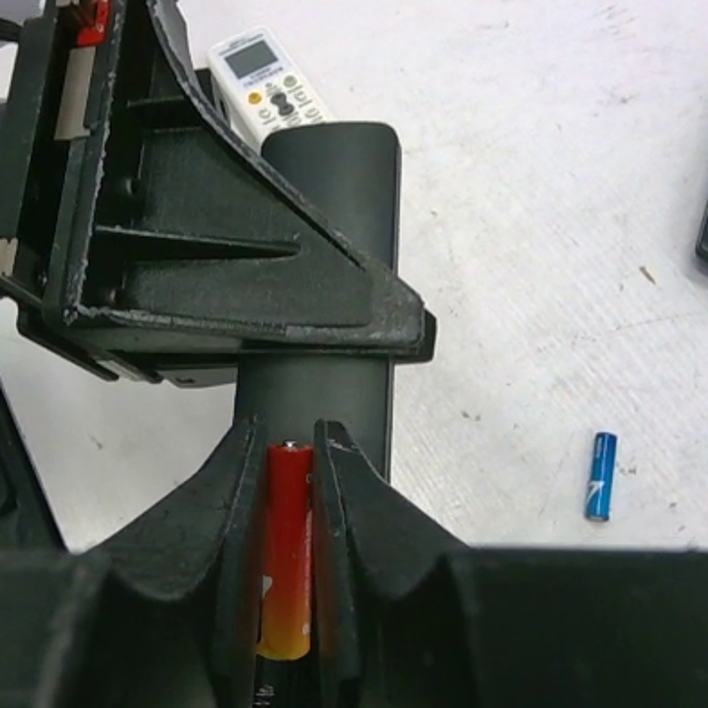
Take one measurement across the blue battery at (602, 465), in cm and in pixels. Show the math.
True span ≈ 4.5 cm
Opposite edges: (596, 521), (607, 432)
Apparent span = √((607 - 596)² + (521 - 432)²) = 90 px
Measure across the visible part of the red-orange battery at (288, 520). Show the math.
True span ≈ 4.3 cm
Opposite edges: (284, 660), (291, 442)
Apparent span = √((291 - 284)² + (660 - 442)²) = 218 px
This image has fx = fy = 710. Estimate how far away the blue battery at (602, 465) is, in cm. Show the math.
Depth = focal length × true span / apparent span = 710 × 4.5 / 90 = 35.5 cm
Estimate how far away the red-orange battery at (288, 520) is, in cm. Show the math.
Depth = focal length × true span / apparent span = 710 × 4.3 / 218 = 14.0 cm
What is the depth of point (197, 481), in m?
0.106
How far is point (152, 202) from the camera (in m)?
0.183
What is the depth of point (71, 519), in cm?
37.3
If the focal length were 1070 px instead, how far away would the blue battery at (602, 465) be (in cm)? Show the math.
Depth = focal length × true span / apparent span = 1070 × 4.5 / 90 = 53.5 cm
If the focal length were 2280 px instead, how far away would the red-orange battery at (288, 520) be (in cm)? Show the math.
Depth = focal length × true span / apparent span = 2280 × 4.3 / 218 = 45.0 cm
